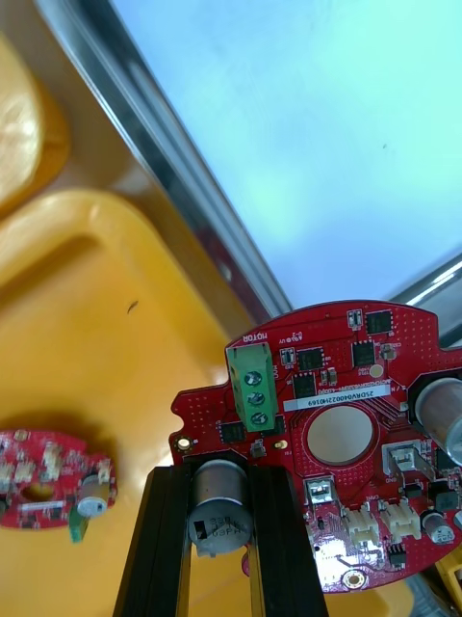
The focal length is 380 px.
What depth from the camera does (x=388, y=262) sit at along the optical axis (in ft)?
0.700

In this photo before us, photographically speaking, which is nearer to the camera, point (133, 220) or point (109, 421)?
point (133, 220)

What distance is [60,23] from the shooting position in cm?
15.5

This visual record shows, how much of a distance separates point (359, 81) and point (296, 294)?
4.30 inches

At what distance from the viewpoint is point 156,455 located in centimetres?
23.6

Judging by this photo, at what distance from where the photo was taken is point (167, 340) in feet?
0.693

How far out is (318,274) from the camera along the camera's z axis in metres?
0.209

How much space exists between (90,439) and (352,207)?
19.9 cm

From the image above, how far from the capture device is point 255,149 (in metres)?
0.182

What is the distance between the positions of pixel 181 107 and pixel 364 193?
10.2cm

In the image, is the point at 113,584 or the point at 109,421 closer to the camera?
the point at 109,421

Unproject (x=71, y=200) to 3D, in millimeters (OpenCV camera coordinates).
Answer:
(-47, -31, 119)

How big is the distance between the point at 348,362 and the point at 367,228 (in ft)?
0.410

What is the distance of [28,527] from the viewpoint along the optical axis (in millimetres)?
237

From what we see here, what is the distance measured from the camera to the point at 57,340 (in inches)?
7.91

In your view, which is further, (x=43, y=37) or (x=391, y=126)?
(x=391, y=126)

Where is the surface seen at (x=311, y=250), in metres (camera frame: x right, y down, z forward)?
(0.048, -0.026, 0.204)

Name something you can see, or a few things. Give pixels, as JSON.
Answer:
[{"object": "round red circuit board", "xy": [336, 435]}]
